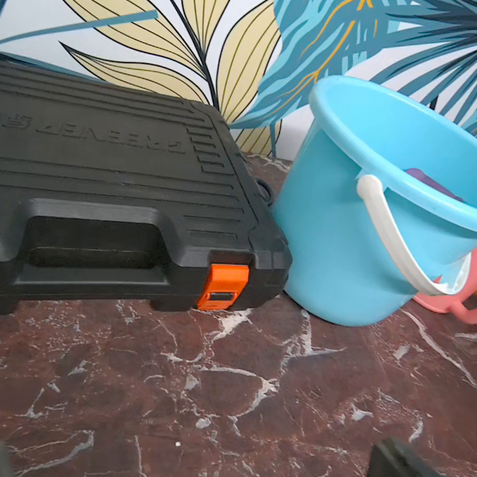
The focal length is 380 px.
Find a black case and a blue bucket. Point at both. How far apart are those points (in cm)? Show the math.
Black case: at (83, 189), depth ≈ 31.6 cm
Blue bucket: at (381, 238), depth ≈ 28.9 cm
Offset across the image ≈ 24.0 cm
Depth offset = 31.6 − 28.9 = 2.7 cm
Straight-line distance = √(offset across the image² + depth offset²) = √(24.0² + 2.7²) = 24.2 cm
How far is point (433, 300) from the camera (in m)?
0.48
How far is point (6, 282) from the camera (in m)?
0.27
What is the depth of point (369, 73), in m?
0.61
